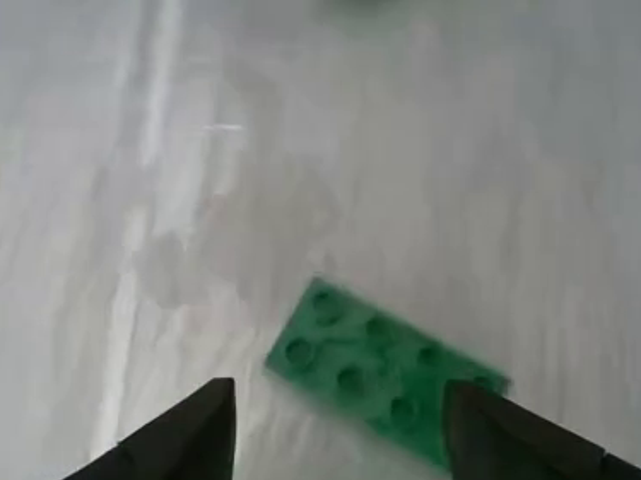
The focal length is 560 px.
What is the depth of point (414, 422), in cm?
15.3
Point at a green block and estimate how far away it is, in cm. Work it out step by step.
Pixel: (373, 368)
Endpoints: (361, 419), (412, 327)
Size in the image = sqrt((412 - 361)^2 + (419 - 327)^2) = 105 px
Actual size ≈ 3.1 cm
Distance = focal length * actual size / size in the image = 560 * 3.1 / 105 = 16.5 cm
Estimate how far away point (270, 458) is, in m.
0.173
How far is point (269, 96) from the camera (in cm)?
20.7
